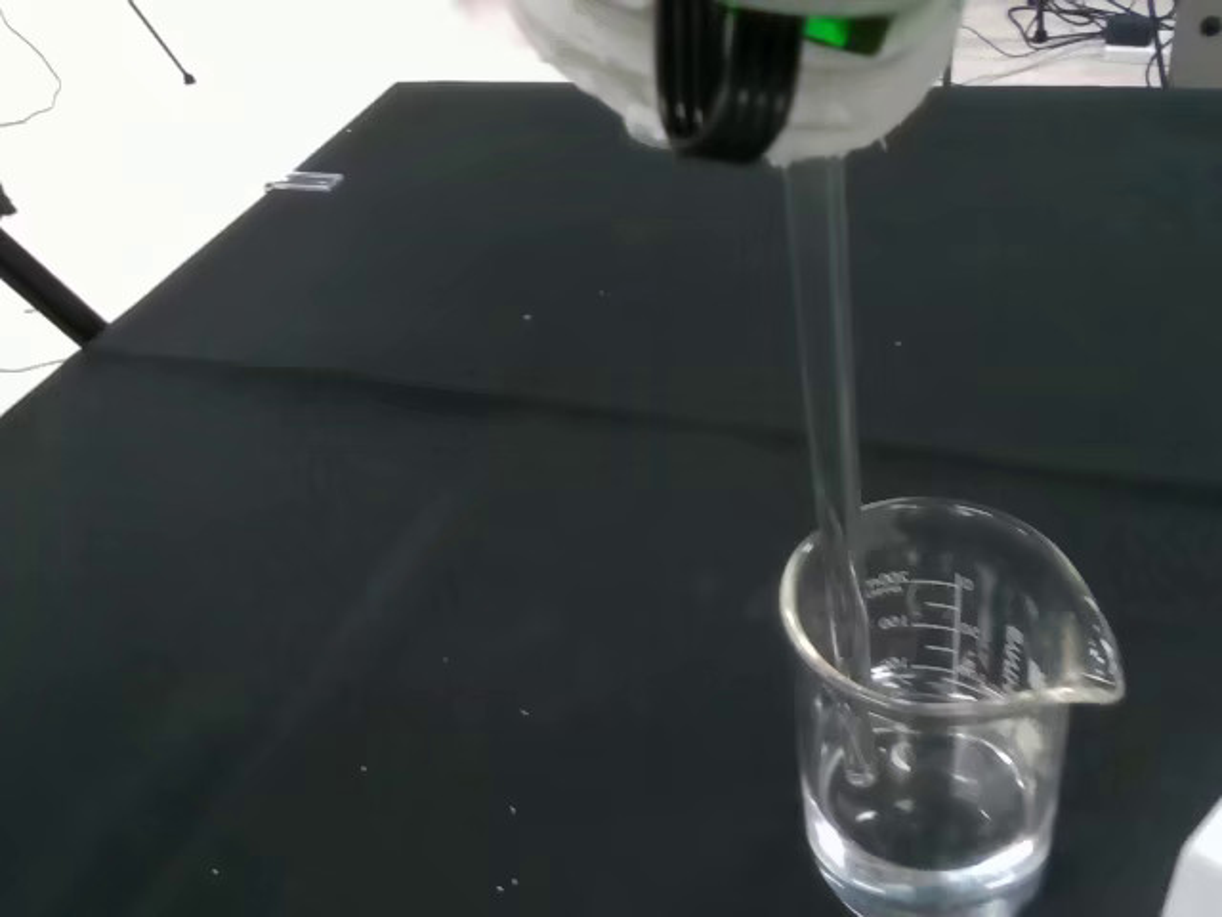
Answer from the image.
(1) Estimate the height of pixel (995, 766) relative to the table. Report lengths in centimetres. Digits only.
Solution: 3.6
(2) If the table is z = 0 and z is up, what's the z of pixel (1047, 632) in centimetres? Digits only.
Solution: 7.7
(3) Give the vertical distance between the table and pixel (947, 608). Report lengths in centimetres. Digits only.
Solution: 6.5
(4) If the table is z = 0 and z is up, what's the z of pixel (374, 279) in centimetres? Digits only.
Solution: 0.0
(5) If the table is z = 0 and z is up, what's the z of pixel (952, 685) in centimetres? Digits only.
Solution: 3.8
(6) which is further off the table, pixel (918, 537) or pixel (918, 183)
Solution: pixel (918, 537)
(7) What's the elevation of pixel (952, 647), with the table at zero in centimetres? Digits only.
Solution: 5.1
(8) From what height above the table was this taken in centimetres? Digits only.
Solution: 30.0
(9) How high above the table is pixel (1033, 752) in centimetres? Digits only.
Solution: 4.6
